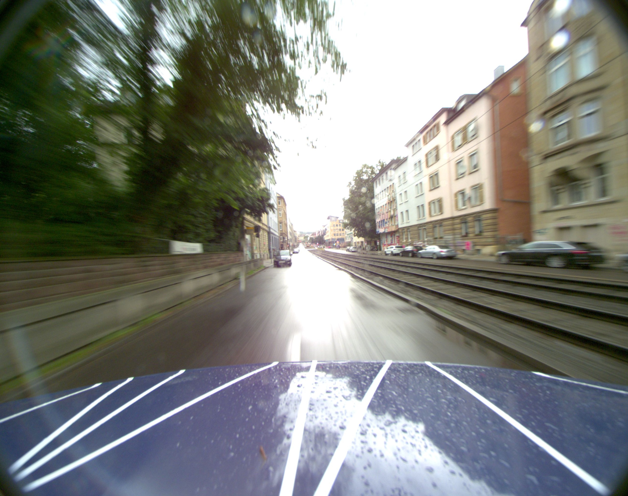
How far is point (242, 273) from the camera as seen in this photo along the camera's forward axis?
12.4m

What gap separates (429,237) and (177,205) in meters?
29.3

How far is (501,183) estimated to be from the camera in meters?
20.1

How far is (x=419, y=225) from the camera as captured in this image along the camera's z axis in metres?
32.7

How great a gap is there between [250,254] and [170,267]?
14.5m

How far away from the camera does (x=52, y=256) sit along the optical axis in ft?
18.1

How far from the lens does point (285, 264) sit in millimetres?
19853

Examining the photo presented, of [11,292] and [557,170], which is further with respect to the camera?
[557,170]

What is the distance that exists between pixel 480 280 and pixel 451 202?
828 inches

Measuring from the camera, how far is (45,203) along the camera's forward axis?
21.1 ft

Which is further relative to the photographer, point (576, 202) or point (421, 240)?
point (421, 240)

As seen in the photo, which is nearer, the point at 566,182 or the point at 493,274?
the point at 493,274

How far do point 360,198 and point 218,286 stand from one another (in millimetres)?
49813

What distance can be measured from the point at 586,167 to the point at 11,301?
2420 cm

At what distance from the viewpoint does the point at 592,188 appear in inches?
518

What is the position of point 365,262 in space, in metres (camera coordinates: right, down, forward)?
(3.98, 0.97, 17.33)

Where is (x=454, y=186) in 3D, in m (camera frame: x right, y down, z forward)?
(15.65, -7.16, 24.73)

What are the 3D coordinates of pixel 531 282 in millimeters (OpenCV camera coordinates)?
(6543, 985, 6674)

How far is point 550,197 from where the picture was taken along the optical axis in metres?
15.4

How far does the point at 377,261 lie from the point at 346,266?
13.9 ft

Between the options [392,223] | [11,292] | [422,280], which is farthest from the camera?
[392,223]

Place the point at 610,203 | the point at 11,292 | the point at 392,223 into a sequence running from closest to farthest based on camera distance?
the point at 11,292, the point at 610,203, the point at 392,223

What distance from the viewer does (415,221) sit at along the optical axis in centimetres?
3331
